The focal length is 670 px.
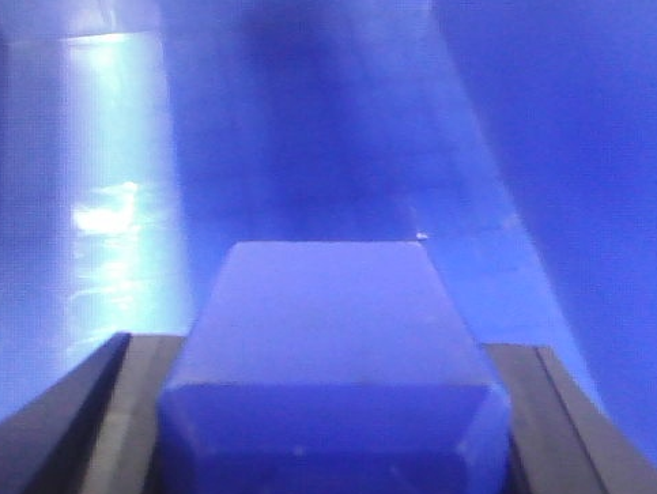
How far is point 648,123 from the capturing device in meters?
0.27

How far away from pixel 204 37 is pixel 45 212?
164mm

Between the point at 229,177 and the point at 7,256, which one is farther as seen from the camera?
the point at 229,177

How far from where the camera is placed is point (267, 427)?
0.241 ft

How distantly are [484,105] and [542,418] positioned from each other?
34.9 cm

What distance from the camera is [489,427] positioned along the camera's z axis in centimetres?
7.6

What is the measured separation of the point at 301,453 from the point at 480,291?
0.983 ft

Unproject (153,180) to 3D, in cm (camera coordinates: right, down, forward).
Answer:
(-10.2, -3.9, 38.7)

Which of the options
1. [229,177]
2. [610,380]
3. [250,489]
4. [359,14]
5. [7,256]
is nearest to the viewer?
[250,489]

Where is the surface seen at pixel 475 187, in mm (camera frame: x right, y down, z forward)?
(87, -35, 397)

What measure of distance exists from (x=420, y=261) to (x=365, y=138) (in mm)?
313

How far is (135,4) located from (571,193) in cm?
28.9

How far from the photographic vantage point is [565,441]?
0.271ft

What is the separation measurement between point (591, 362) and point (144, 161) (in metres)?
0.27

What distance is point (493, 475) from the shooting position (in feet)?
0.25

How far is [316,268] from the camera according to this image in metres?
0.11

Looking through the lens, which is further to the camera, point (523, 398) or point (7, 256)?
point (7, 256)

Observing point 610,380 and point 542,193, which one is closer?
point 610,380

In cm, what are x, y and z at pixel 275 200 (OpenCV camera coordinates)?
(-3.0, -2.7, 38.5)

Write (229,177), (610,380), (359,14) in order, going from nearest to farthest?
(610,380)
(229,177)
(359,14)

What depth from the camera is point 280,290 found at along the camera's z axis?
3.90 inches

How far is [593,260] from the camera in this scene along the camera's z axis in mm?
322

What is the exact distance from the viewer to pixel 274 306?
0.09m
